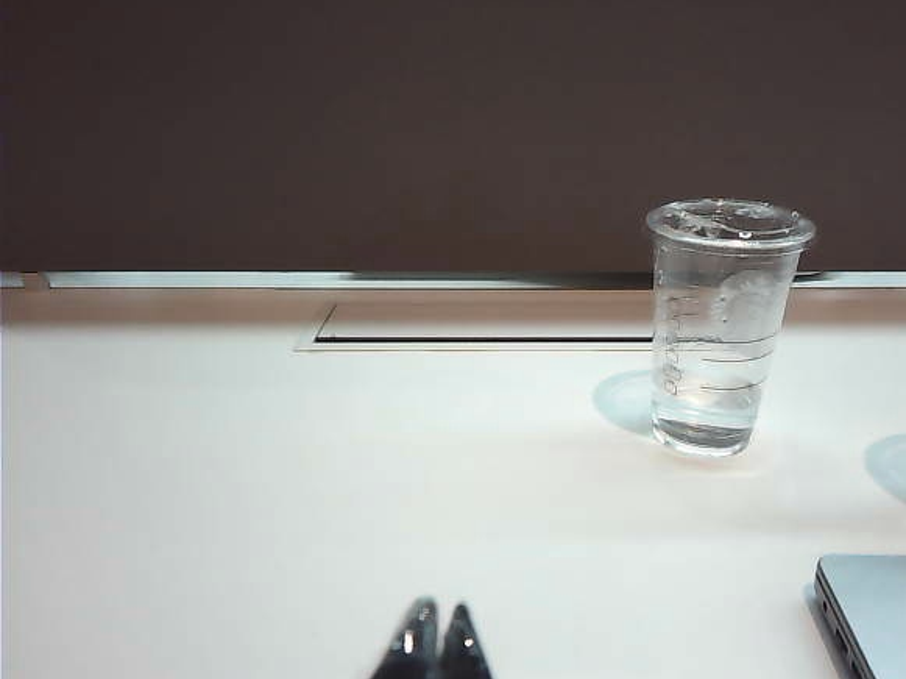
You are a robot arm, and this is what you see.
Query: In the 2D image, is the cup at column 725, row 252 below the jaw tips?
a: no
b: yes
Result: a: no
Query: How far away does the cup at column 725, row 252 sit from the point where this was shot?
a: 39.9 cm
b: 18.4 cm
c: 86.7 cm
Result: a: 39.9 cm
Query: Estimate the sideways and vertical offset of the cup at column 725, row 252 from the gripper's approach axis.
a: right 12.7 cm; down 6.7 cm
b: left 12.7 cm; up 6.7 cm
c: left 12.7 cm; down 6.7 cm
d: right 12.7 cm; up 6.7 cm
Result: a: right 12.7 cm; down 6.7 cm
